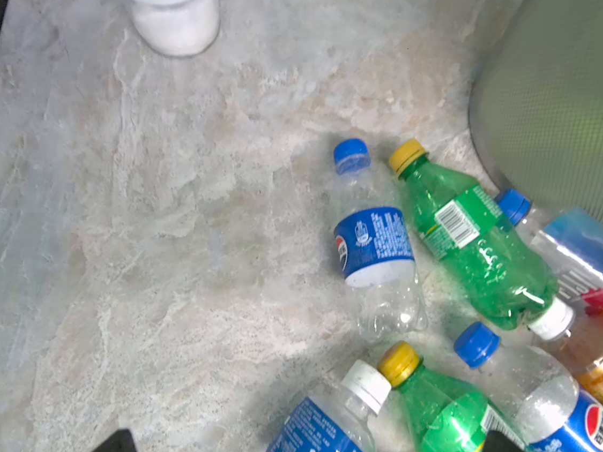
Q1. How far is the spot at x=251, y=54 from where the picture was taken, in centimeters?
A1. 38.0 centimeters.

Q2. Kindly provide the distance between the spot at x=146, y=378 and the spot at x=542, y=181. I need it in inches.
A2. 14.2 inches.

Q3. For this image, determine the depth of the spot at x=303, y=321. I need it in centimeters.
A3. 29.6 centimeters.

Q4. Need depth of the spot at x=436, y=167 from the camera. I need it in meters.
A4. 0.298 meters.

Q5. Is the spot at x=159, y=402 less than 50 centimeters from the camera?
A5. Yes.

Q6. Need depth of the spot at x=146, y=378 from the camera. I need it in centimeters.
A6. 27.5 centimeters.

